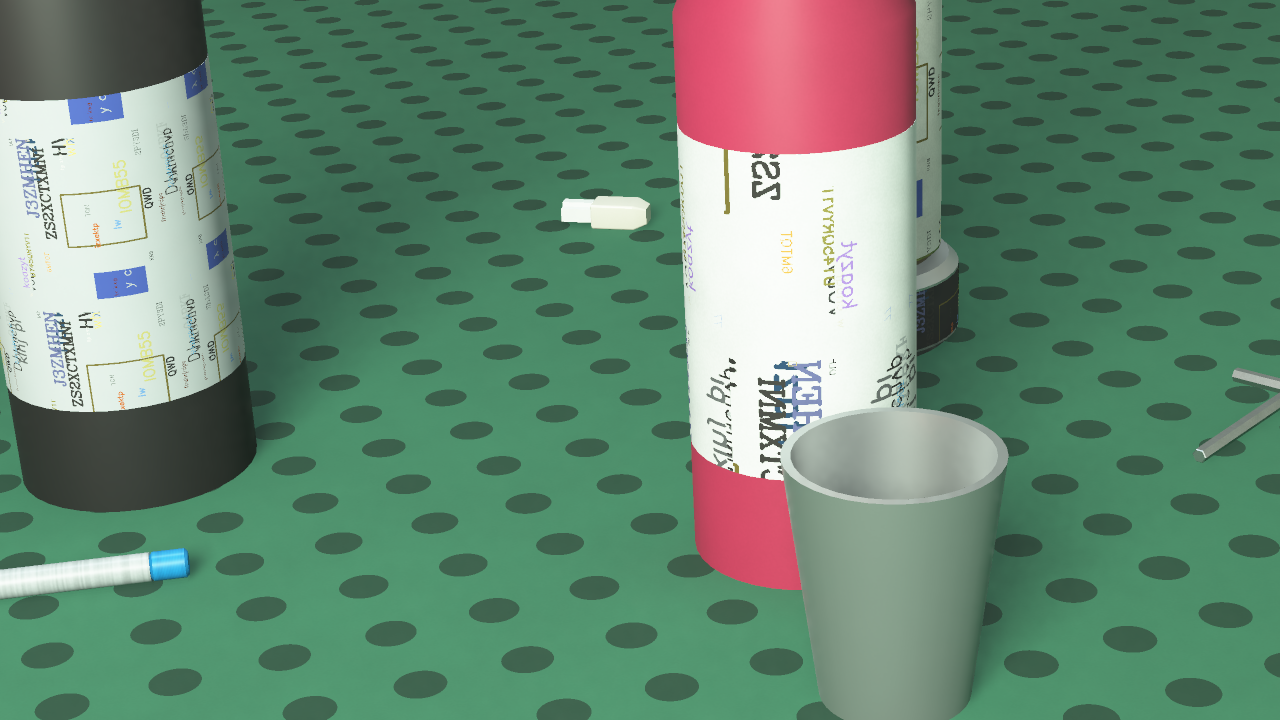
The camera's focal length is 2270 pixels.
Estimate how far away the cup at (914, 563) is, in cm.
65.5
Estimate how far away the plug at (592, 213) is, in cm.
109.7
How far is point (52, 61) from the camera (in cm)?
76.0
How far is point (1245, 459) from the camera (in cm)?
82.1
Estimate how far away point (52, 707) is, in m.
0.701
